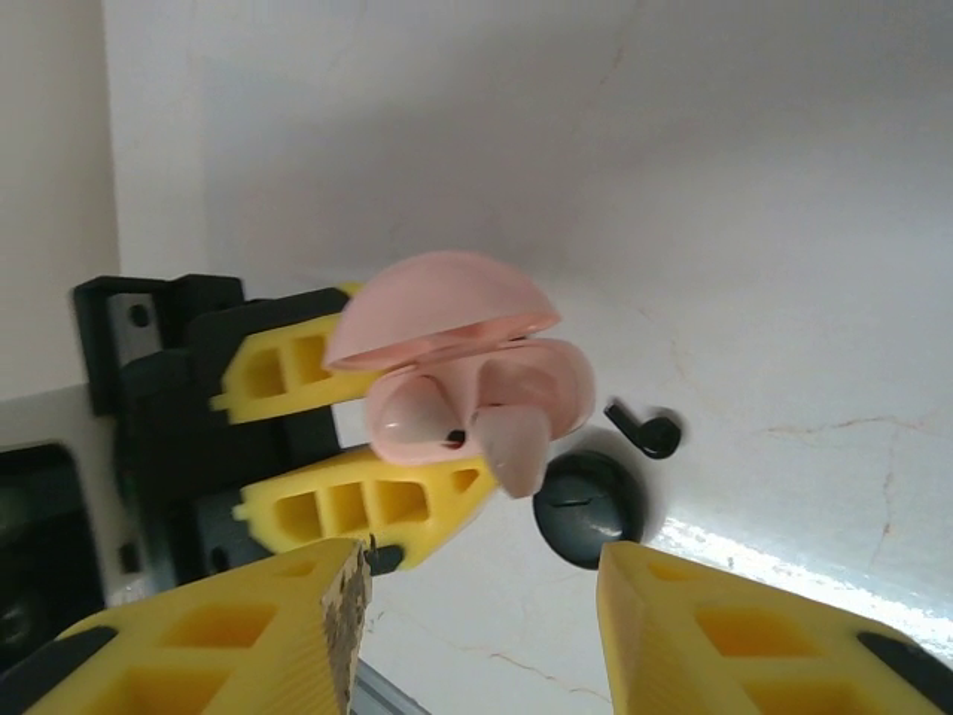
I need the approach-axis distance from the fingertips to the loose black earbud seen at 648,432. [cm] 12.0 cm
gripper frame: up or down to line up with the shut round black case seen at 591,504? Down
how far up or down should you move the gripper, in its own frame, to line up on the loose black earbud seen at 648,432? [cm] 5.4 cm down
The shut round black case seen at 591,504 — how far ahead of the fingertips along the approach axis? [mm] 113 mm
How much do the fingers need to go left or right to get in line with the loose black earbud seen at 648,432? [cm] 6.5 cm right
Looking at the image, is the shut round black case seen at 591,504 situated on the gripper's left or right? Right
